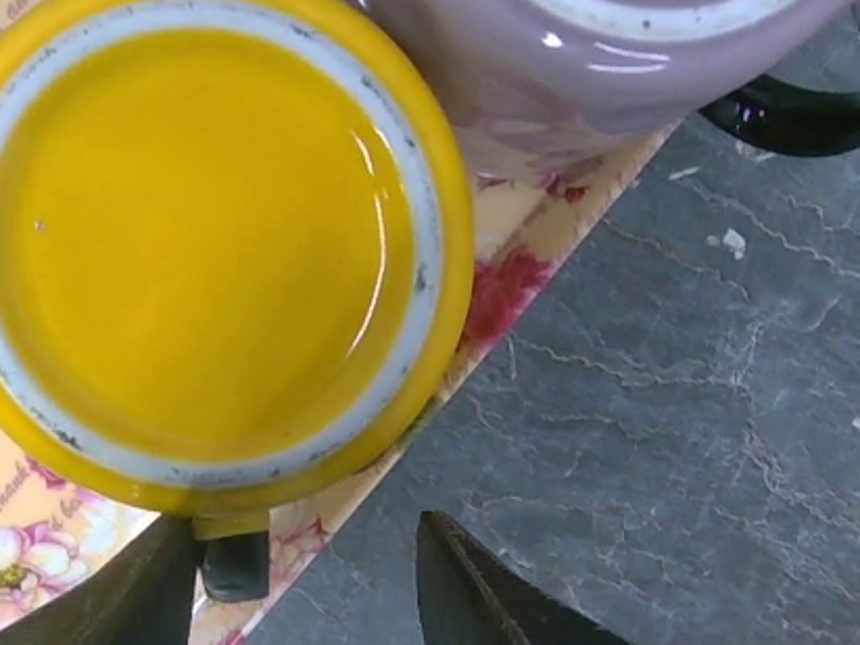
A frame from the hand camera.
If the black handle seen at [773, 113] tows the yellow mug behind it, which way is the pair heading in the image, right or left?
right
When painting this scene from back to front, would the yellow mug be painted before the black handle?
no
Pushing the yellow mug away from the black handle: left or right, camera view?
left
